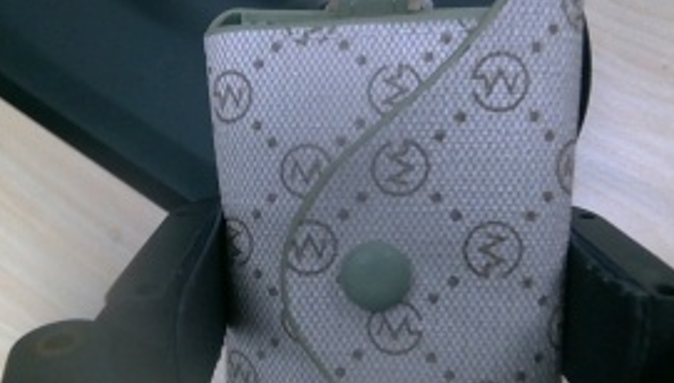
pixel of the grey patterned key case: (396,279)
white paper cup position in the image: not visible
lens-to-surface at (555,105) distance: 0.075 meters
